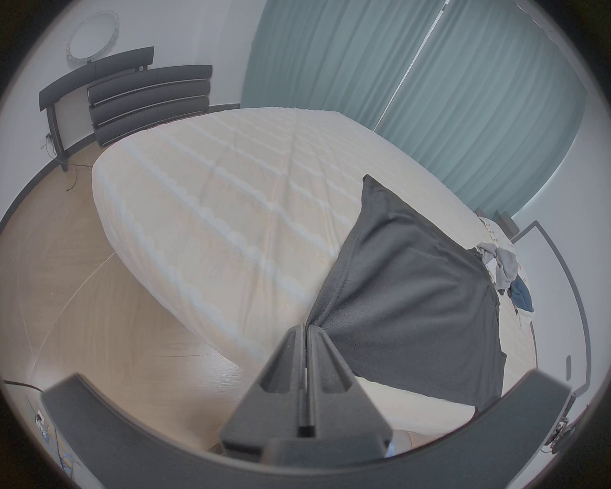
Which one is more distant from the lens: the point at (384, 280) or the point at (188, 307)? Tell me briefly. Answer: The point at (384, 280) sits farther back.
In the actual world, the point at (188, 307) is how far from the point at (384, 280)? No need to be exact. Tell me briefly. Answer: roughly 238 mm
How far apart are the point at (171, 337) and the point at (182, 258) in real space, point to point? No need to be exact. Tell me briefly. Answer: Somewhere around 454 mm.
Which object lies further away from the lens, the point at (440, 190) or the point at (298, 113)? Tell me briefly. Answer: My answer is the point at (440, 190).
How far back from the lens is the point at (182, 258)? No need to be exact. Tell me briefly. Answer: Somewhere near 149 mm.
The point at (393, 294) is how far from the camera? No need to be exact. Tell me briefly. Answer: It's about 198 mm away.
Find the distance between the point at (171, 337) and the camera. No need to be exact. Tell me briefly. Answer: That's 378 mm.
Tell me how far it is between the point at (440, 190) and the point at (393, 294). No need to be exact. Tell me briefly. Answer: About 975 mm, straight-line.
